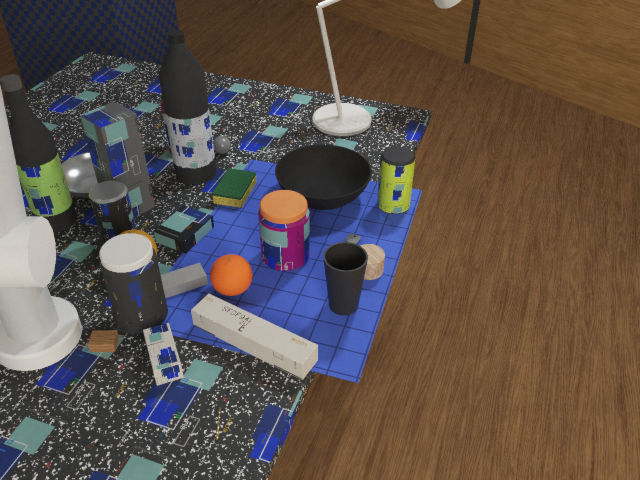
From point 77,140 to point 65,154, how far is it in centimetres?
6.1

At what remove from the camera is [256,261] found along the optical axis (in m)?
1.160

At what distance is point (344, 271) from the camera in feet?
3.216

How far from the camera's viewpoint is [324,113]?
1.546 m

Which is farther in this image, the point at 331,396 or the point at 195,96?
the point at 331,396

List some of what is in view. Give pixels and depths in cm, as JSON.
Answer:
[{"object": "bottle", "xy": [37, 160], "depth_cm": 112.1}, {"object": "jar", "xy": [284, 230], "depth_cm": 107.4}]

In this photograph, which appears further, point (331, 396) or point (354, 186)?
point (331, 396)

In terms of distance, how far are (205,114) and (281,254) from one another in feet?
1.169

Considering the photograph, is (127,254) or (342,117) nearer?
(127,254)

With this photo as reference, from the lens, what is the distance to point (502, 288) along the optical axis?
2135 millimetres

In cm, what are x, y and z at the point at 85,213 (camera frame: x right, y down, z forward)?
(-46.7, -5.3, 126.8)

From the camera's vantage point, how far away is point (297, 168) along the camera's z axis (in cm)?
133.9

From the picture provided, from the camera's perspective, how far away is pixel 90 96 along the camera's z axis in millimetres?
1646

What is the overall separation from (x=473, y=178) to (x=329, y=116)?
4.119ft

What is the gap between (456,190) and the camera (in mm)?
2565

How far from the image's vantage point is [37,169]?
3.710 feet

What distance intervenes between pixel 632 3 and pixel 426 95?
97.2 centimetres

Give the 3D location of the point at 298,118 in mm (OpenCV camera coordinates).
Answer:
(-53, -298, 1563)
